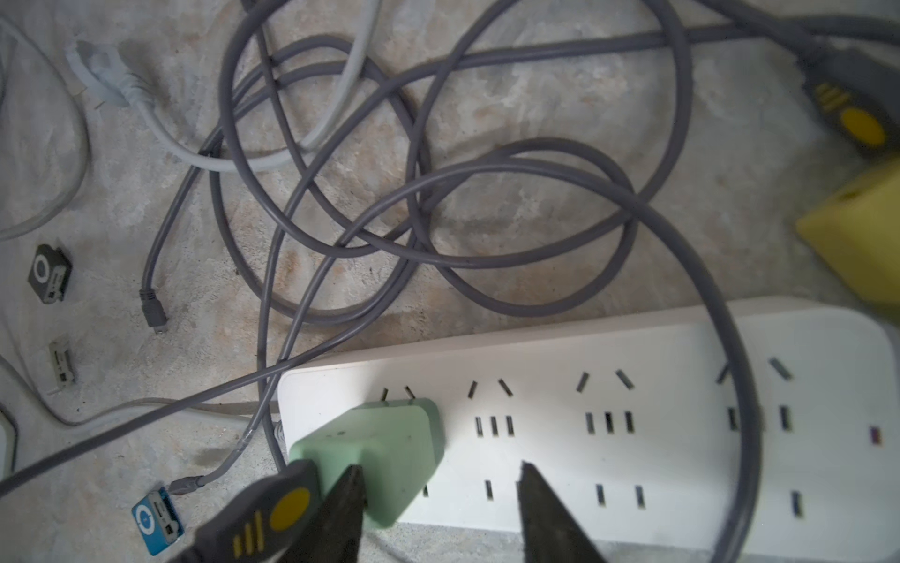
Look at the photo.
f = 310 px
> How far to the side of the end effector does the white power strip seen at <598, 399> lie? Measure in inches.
Right by 2.3 inches.
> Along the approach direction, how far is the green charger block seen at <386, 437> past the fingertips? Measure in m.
0.010 metres.
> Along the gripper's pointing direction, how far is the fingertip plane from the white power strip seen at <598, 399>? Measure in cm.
2.5 centimetres.
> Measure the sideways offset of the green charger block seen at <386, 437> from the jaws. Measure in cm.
Left by 1.7 centimetres.
